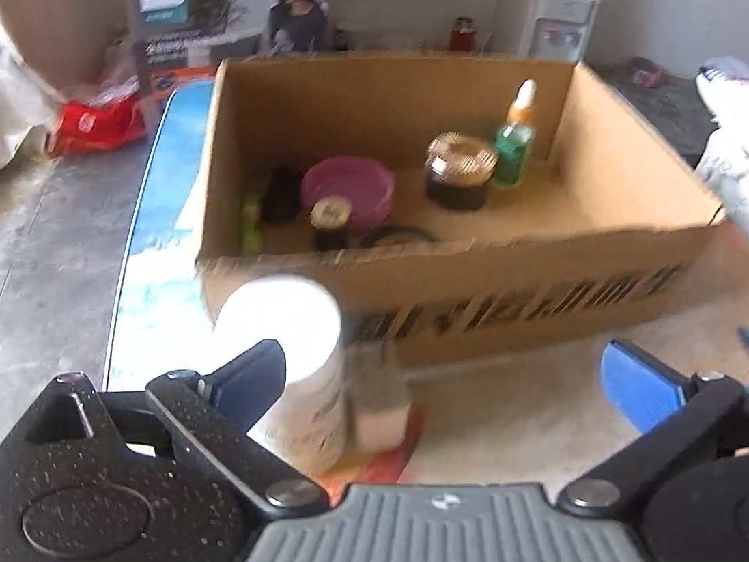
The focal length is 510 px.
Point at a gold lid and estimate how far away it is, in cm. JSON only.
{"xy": [460, 162], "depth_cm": 42.1}
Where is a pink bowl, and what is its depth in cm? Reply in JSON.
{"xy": [365, 183], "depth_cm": 42.8}
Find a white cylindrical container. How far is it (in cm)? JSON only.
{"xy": [289, 309], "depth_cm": 20.6}
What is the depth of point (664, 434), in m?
0.074
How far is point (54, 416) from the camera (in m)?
0.071
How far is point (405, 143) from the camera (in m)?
0.457
